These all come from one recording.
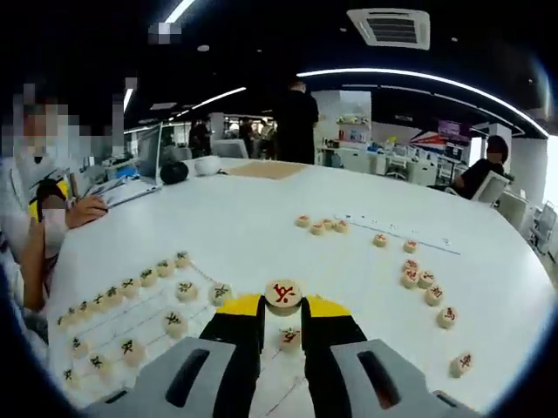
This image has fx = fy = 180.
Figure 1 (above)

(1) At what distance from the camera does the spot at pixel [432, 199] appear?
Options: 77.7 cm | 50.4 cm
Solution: 50.4 cm
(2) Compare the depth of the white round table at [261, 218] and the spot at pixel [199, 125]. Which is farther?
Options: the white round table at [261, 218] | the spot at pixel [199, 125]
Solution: the spot at pixel [199, 125]
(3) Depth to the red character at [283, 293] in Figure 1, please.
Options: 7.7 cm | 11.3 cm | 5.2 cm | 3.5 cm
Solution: 11.3 cm
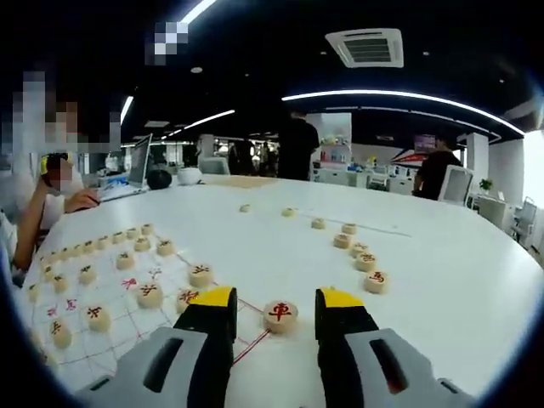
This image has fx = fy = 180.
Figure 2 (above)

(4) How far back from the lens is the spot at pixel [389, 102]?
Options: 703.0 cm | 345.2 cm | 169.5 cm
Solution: 345.2 cm
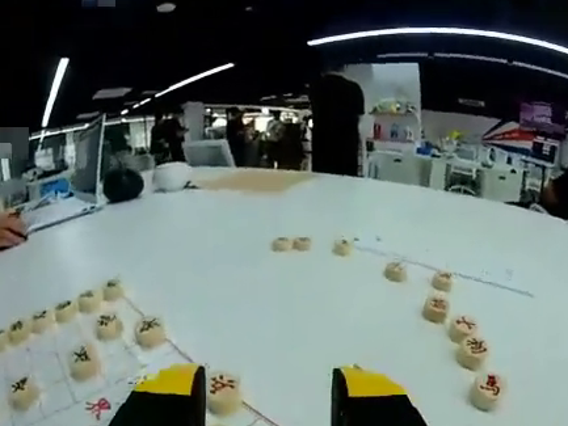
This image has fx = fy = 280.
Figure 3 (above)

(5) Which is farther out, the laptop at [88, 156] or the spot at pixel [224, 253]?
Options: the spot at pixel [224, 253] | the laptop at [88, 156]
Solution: the laptop at [88, 156]
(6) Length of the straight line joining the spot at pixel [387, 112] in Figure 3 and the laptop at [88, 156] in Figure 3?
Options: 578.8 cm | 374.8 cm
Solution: 374.8 cm
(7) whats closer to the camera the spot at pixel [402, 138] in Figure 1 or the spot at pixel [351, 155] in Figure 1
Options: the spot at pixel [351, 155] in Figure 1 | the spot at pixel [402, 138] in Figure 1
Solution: the spot at pixel [351, 155] in Figure 1
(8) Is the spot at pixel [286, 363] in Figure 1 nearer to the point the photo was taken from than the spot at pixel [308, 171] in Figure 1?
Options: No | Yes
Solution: Yes
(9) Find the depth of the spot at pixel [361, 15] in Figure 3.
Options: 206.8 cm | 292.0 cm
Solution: 292.0 cm
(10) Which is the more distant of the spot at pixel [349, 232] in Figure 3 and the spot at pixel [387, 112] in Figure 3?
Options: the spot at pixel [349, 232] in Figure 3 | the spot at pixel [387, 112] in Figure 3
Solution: the spot at pixel [387, 112] in Figure 3
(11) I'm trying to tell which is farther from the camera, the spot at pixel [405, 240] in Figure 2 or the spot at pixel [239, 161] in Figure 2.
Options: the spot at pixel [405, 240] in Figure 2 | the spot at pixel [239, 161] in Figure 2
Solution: the spot at pixel [239, 161] in Figure 2
